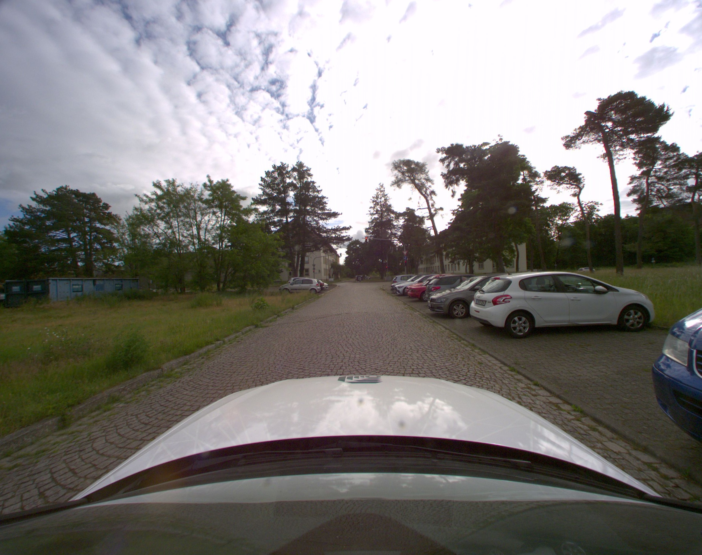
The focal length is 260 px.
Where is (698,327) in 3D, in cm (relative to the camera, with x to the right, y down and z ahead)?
(267, 40, 204)

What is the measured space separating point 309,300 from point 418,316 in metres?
10.1

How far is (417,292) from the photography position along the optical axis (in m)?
14.7

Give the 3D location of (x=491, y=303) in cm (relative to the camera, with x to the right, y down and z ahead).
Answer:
(332, 66, 641)

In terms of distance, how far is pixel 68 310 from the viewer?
14.0 m

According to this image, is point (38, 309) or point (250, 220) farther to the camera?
point (250, 220)

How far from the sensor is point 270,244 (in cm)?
2139

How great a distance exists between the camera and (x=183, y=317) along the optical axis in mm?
10951

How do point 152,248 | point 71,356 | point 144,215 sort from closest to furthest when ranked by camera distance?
point 71,356 → point 144,215 → point 152,248

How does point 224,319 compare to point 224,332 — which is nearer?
point 224,332

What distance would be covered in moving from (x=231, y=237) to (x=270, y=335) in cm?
1589

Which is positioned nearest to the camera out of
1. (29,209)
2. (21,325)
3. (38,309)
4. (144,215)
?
(21,325)

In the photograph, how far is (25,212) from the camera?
40790 millimetres

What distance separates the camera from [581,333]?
604 centimetres

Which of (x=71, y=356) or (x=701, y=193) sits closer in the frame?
(x=71, y=356)

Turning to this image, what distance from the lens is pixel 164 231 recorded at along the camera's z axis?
21610mm

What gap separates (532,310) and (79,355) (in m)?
9.33

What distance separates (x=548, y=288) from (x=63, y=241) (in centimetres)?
6606

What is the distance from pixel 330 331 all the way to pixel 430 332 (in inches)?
105

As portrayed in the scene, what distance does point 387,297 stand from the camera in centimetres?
1789

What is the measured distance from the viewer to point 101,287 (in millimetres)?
18703

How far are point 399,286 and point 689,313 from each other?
56.2 ft

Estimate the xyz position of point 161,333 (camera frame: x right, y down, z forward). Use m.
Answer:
(-5.33, 1.56, 7.19)
